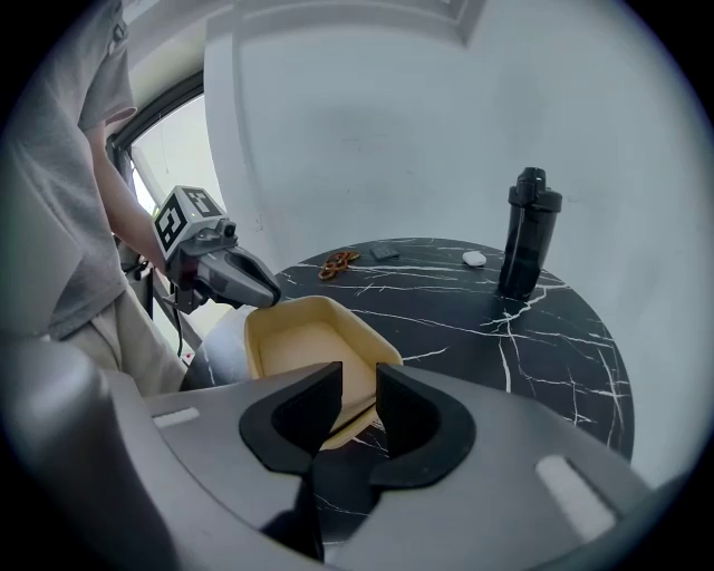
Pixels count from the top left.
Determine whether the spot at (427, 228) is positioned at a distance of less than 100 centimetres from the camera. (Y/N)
Y
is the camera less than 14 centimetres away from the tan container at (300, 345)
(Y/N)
N
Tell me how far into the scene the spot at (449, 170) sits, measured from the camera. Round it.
About 56 centimetres.
